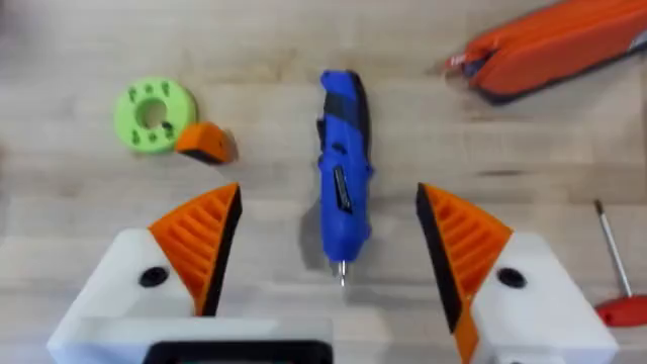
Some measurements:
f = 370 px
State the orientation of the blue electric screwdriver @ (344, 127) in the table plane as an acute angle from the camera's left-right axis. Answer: 87°
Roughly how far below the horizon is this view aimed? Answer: 82°
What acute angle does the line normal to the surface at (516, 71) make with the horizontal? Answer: 16°
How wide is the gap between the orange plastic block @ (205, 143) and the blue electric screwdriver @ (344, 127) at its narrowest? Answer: 9.9cm
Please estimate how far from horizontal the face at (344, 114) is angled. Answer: 4°
